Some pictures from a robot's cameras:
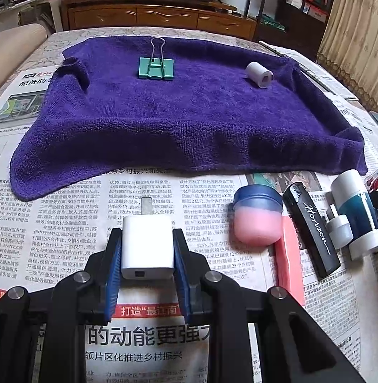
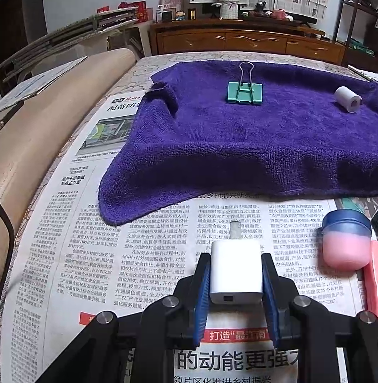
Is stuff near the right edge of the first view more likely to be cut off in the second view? yes
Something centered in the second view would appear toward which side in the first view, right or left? left
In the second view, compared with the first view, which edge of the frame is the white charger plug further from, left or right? left
